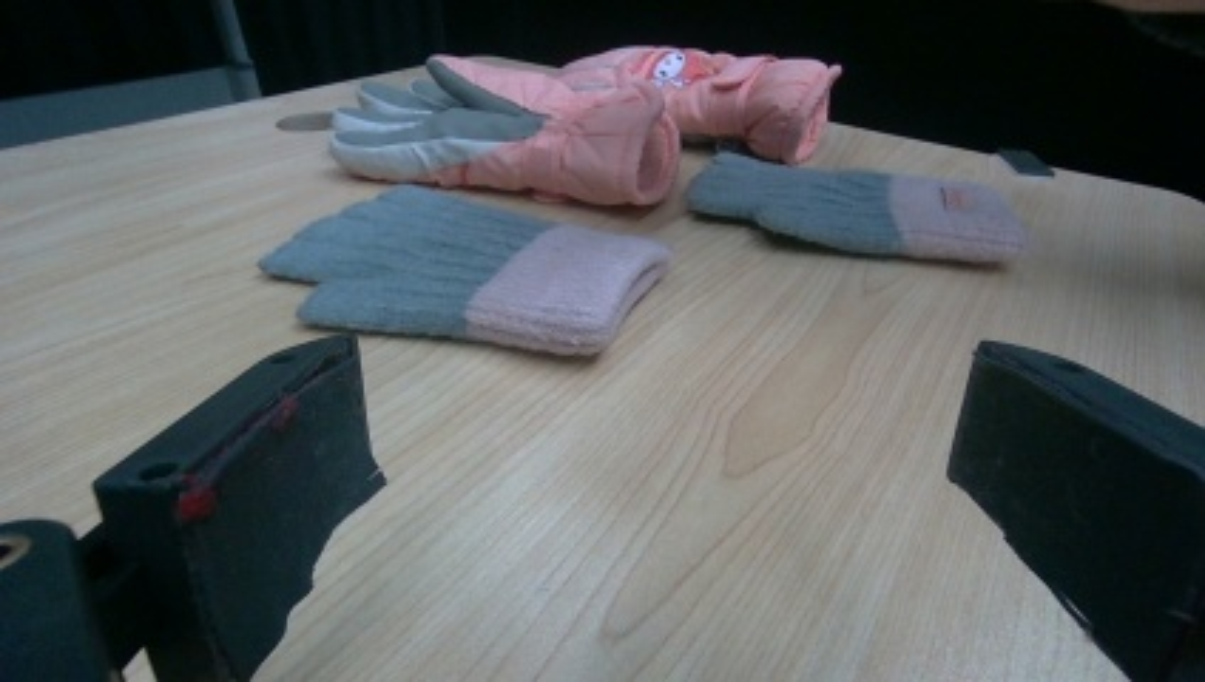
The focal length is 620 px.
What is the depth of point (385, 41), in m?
1.503
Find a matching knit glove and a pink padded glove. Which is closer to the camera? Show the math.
Matching knit glove: at (427, 262), depth: about 24.8 cm
Pink padded glove: at (746, 98), depth: about 36.5 cm
Comparison: 24.8 < 36.5
Answer: matching knit glove
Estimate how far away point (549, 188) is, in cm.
31.8
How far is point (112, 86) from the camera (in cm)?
132.2
